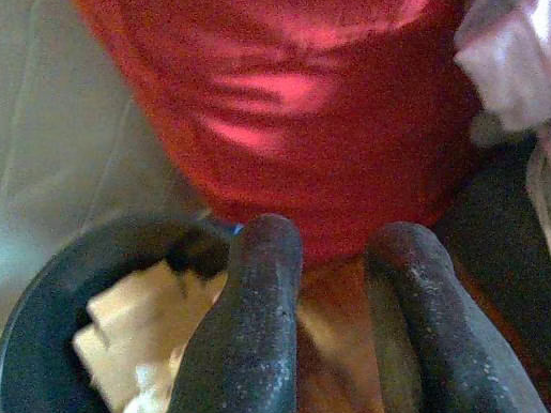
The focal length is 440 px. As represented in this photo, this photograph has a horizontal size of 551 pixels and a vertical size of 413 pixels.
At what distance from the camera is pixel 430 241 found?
8.4cm

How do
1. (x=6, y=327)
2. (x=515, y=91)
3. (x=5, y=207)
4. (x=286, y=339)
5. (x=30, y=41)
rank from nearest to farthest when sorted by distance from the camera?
(x=286, y=339) → (x=515, y=91) → (x=30, y=41) → (x=6, y=327) → (x=5, y=207)

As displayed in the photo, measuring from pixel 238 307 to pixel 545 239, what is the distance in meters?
0.46

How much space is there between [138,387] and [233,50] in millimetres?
423

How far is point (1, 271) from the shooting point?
0.60 meters

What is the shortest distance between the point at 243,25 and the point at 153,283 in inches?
15.05

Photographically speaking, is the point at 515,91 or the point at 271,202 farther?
the point at 271,202

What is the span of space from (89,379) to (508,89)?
1.795ft

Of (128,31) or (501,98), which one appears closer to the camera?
(128,31)

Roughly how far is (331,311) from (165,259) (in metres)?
0.28

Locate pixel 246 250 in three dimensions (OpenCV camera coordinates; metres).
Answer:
(-0.006, 0.009, 0.082)

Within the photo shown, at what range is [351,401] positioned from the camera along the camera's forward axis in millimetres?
624

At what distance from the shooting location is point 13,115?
0.42 metres

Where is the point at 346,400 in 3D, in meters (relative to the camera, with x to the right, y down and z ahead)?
(0.105, 0.291, 0.625)

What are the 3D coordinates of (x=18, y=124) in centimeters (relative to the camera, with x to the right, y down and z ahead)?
(-25.0, -7.9, 43.3)

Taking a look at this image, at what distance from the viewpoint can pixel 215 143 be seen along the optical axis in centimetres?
37.7

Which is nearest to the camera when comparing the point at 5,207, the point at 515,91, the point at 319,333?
the point at 515,91

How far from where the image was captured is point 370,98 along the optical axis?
0.38m

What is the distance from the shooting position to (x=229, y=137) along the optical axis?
1.201 feet

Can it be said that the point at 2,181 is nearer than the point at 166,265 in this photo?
Yes

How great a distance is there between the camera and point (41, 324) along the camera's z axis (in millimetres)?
476

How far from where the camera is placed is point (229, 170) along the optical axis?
42.5 cm

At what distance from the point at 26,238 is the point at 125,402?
247 mm
